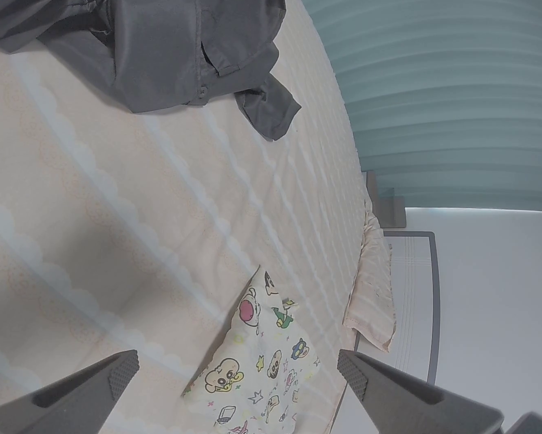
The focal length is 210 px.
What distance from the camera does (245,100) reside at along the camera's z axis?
297mm

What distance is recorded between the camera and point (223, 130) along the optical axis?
0.865ft

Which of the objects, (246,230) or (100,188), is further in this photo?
(246,230)

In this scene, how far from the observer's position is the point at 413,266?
48.24 inches

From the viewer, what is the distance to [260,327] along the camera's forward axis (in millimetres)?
242

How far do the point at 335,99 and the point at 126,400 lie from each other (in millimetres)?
1098

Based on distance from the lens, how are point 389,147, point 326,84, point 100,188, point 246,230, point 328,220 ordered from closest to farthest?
point 100,188, point 246,230, point 328,220, point 326,84, point 389,147

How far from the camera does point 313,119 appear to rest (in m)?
0.568

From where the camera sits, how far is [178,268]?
0.622 feet

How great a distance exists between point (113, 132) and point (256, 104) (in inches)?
8.78

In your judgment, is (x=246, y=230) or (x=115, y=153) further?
(x=246, y=230)

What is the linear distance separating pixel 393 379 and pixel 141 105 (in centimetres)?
24.0

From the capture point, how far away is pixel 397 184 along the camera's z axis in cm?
161.9

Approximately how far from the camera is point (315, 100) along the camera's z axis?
61.7 cm

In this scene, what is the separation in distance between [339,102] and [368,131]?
567mm

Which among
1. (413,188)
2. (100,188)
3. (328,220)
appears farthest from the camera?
(413,188)

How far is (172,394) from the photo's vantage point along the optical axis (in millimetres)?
155

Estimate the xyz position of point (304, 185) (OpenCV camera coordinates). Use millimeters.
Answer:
(72, -68, 462)

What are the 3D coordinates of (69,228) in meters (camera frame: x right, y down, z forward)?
(-0.144, 0.002, 0.111)

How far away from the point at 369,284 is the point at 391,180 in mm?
1082

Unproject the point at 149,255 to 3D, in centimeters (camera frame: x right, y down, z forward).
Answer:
(-10.7, 3.2, 16.5)

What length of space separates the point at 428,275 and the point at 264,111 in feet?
4.558

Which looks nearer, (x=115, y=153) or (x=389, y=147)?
(x=115, y=153)
